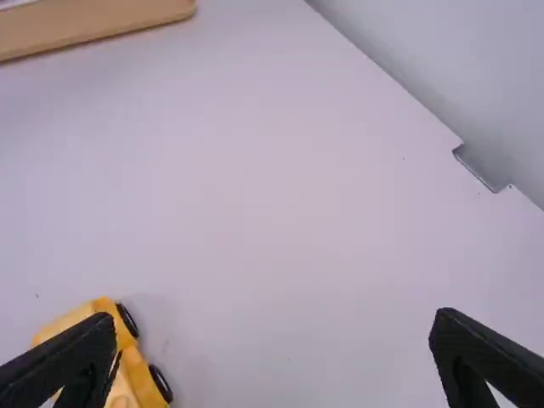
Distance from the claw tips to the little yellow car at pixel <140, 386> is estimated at 0.15 metres.
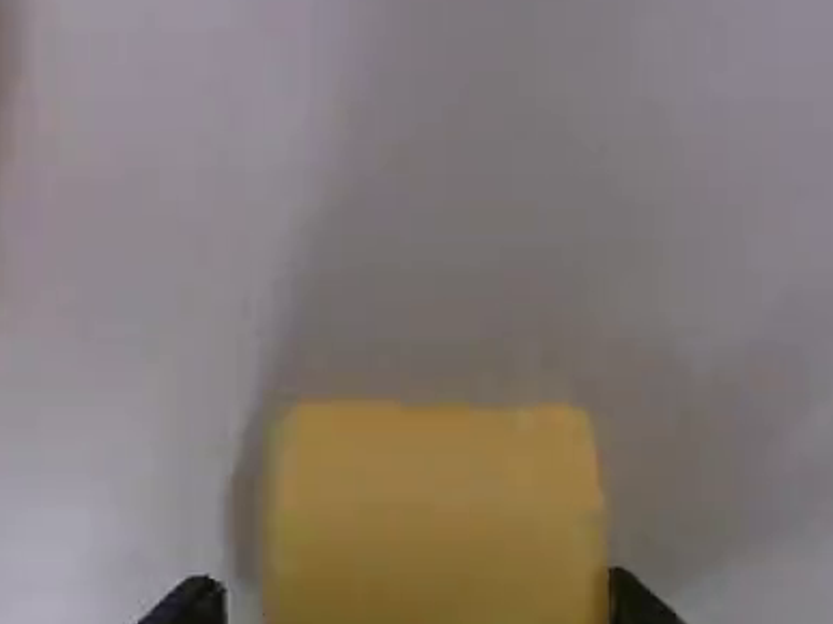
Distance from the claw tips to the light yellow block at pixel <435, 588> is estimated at 0.02 metres.
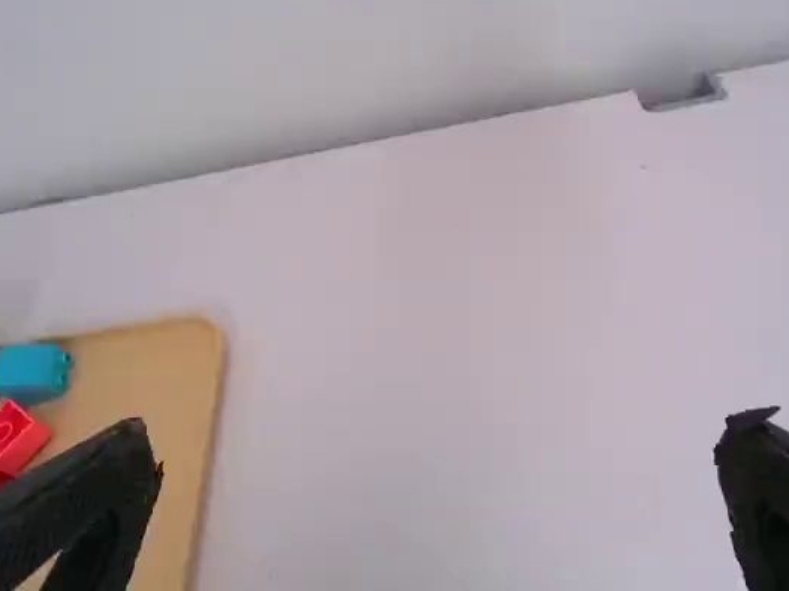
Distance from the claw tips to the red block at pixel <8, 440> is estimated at 0.38 metres.
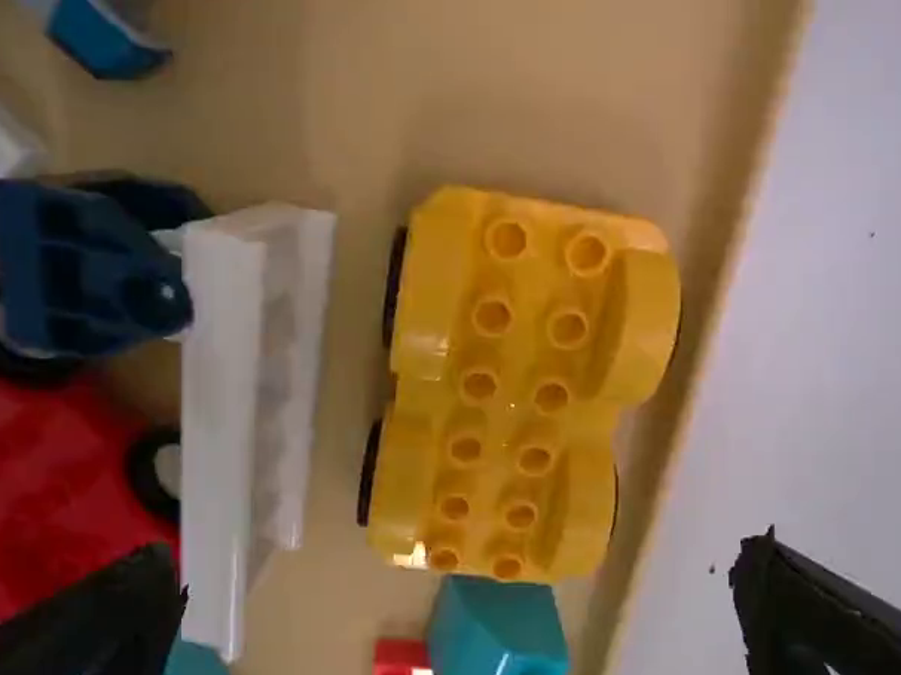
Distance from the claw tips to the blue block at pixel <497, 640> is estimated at 0.07 metres.
